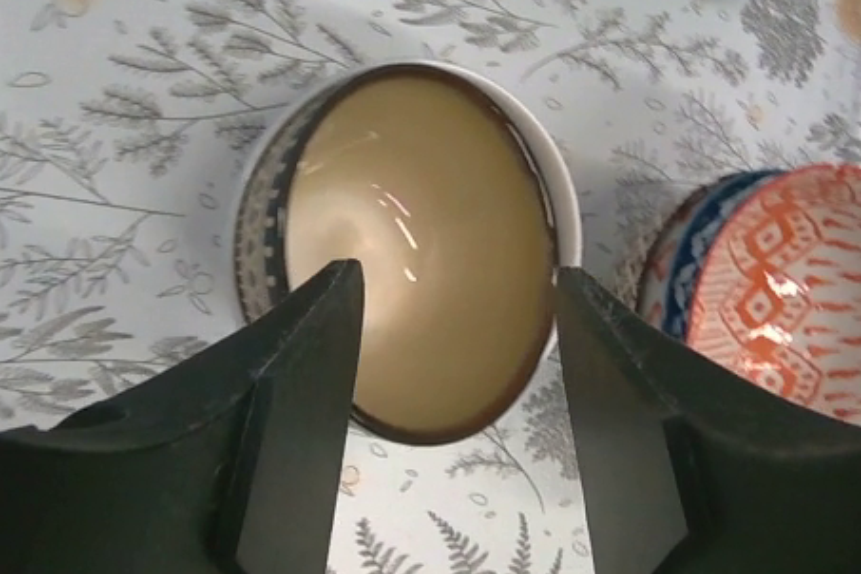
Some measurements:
Is the orange-patterned bowl seen at 818,284 left or right of the robot hand?
right

Along the gripper's pointing direction, how far is the fingertip plane from the orange-patterned bowl seen at 818,284? Measure in cm.
8.9

